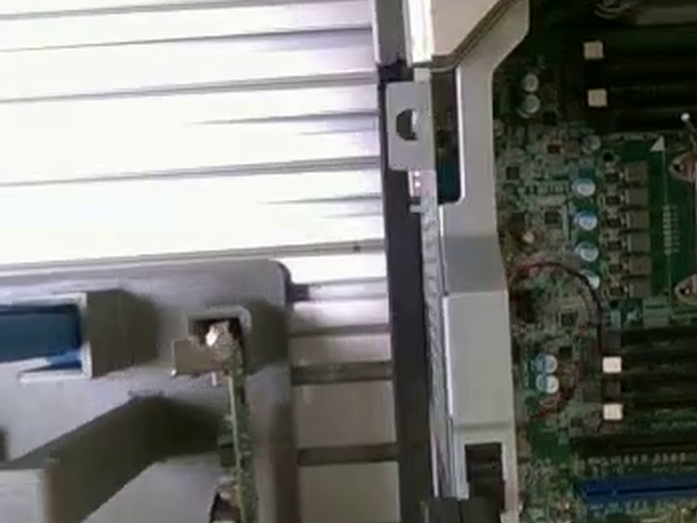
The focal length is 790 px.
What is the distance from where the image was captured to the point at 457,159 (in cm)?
22.3

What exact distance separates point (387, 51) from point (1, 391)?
9.32 inches

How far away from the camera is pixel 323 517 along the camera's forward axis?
37.3 centimetres

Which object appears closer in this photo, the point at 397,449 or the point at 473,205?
the point at 473,205

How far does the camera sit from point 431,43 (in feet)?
0.697

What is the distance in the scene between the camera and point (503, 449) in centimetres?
20.5

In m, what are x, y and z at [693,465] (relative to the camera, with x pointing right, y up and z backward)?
(0.161, -0.095, -0.352)

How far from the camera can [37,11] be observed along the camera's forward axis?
1.250 feet

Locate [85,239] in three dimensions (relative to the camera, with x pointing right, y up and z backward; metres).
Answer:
(-0.124, 0.010, -0.380)

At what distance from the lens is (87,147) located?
1.247ft

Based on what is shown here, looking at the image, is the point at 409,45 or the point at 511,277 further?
the point at 511,277

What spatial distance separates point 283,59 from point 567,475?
0.769ft

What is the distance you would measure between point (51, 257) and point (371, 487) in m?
0.187

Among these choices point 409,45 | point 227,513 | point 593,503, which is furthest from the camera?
point 593,503

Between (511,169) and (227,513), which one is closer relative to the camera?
(227,513)

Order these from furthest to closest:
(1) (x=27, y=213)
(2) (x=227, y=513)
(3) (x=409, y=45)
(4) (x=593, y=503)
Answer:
1. (1) (x=27, y=213)
2. (4) (x=593, y=503)
3. (2) (x=227, y=513)
4. (3) (x=409, y=45)

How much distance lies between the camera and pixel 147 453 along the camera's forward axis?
0.354 meters

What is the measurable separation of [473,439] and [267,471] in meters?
0.192

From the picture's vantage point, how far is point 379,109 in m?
0.359

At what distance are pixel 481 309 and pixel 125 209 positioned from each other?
0.744 feet

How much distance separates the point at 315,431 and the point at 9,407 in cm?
14.3

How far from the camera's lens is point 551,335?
1.171 feet

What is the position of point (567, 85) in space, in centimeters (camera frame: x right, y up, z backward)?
(10.0, 8.0, -35.7)
